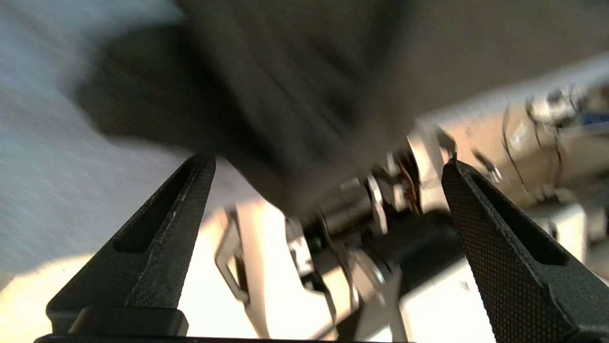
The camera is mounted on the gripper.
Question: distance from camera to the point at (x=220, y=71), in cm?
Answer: 10.9 cm

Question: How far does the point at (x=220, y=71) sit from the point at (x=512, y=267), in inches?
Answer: 4.2 in

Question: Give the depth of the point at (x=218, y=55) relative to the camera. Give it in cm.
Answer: 10.5 cm

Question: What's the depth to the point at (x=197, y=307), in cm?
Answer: 62.9 cm

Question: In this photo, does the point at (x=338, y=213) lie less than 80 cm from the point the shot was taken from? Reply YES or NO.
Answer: YES

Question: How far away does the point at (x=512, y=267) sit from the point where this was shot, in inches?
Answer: 3.2 in

